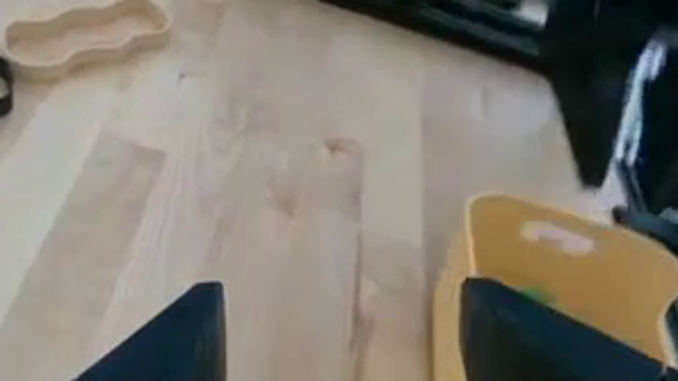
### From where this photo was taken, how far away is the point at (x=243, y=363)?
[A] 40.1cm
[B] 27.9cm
A

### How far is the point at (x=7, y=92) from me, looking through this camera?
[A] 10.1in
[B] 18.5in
B

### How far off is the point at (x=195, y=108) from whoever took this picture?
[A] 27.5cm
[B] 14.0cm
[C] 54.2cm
C

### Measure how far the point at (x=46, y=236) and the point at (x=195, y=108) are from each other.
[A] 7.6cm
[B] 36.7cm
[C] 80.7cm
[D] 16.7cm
D

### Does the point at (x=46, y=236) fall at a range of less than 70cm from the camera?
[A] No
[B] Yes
B

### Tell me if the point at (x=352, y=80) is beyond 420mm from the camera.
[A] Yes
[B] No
A

